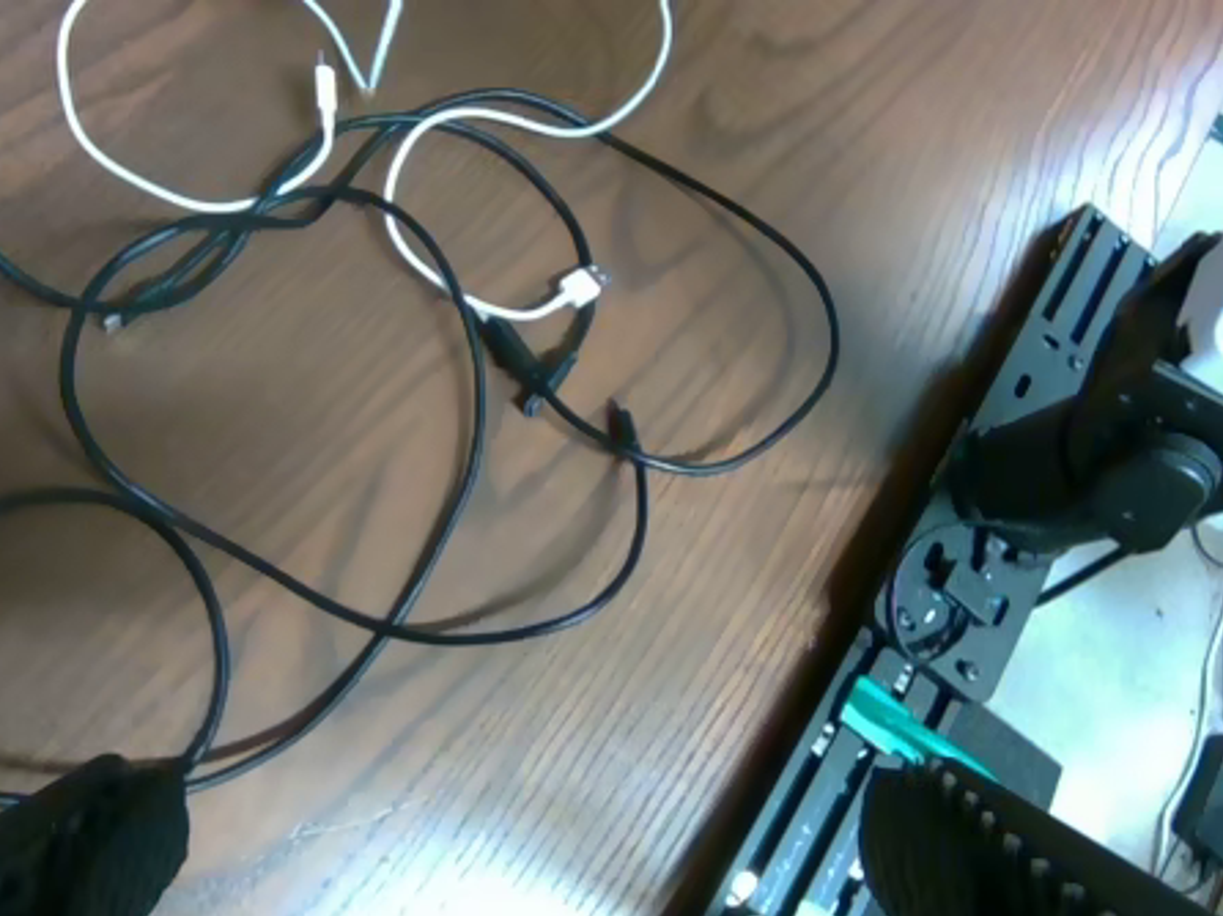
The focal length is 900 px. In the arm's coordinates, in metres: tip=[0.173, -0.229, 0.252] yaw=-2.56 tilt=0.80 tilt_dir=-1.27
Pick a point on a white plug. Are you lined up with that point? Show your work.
White plug: pixel (582, 289)
Spot straight below the gripper: (336, 780)
Error right in the picture ≈ 0.097 m
Error up in the picture ≈ 0.219 m
Picture right, in the arm's axes = (cos(yaw), sin(yaw)) = (cos(-2.56), sin(-2.56)) = (-0.836, -0.549)
Picture up, in the arm's axes = (-sin(yaw), cos(yaw)) = (0.549, -0.836)
Move = error right × picture right + error up × picture up = 0.097 × (-0.836, -0.549) + 0.219 × (0.549, -0.836) = (0.039, -0.236) m
New position = tip + move = (0.173, -0.229) + (0.039, -0.236) = (0.212, -0.465) m
Distance to move = √(0.039² + (-0.236)²) = 0.239 m
Lined up (within 0.02 m)? 0.239 ≥ 0.02, so no
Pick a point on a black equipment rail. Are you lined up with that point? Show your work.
Black equipment rail: pixel (969, 610)
Spot straight below the gripper: (336, 780)
Error right in the picture ≈ 0.266 m
Error up in the picture ≈ 0.073 m
Picture right, in the arm's axes = (cos(yaw), sin(yaw)) = (cos(-2.56), sin(-2.56)) = (-0.836, -0.549)
Picture up, in the arm's axes = (-sin(yaw), cos(yaw)) = (0.549, -0.836)
Move = error right × picture right + error up × picture up = 0.266 × (-0.836, -0.549) + 0.073 × (0.549, -0.836) = (-0.182, -0.207) m
New position = tip + move = (0.173, -0.229) + (-0.182, -0.207) = (-0.009, -0.436) m
Distance to move = √((-0.182)² + (-0.207)²) = 0.276 m
Lined up (within 0.02 m)? 0.276 ≥ 0.02, so no
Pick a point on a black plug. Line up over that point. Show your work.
Black plug: pixel (530, 357)
Spot straight below the gripper: (336, 780)
Error right in the picture ≈ 0.071 m
Error up in the picture ≈ 0.179 m
Picture right, in the arm's axes = (cos(yaw), sin(yaw)) = (cos(-2.56), sin(-2.56)) = (-0.836, -0.549)
Picture up, in the arm's axes = (-sin(yaw), cos(yaw)) = (0.549, -0.836)
Move = error right × picture right + error up × picture up = 0.071 × (-0.836, -0.549) + 0.179 × (0.549, -0.836) = (0.039, -0.189) m
New position = tip + move = (0.173, -0.229) + (0.039, -0.189) = (0.212, -0.418) m
Distance to move = √(0.039² + (-0.189)²) = 0.193 m
Lined up before moving (within 0.02 m)? 0.193 ≥ 0.02, so no
